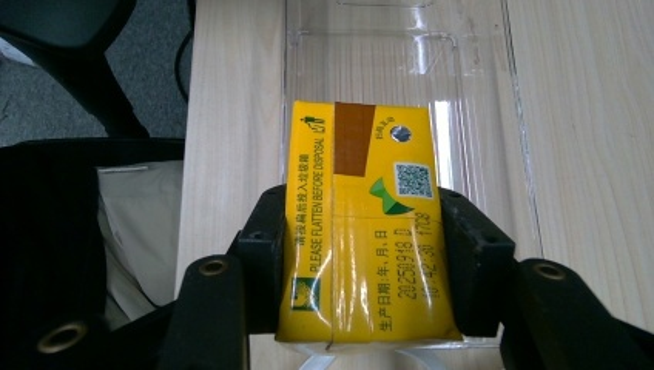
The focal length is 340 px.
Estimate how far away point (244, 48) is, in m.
0.304
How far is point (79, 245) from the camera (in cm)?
32.4
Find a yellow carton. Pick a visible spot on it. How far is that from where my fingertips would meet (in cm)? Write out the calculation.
Where the fingertips would meet: pixel (353, 204), depth ≈ 11.2 cm
Yellow carton: pixel (366, 295), depth ≈ 6.7 cm
Ahead = object depth - fingertip depth = 6.7 - 11.2 = -4.5 cm
Right of the fingertips ≈ -0.1 cm
Down from the fingertips ≈ 1.5 cm
Straight-line distance = √(ahead² + right² + down²) = √((-4.5)² + (-0.1)² + 1.5²) = 4.7 cm
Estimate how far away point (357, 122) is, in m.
0.085
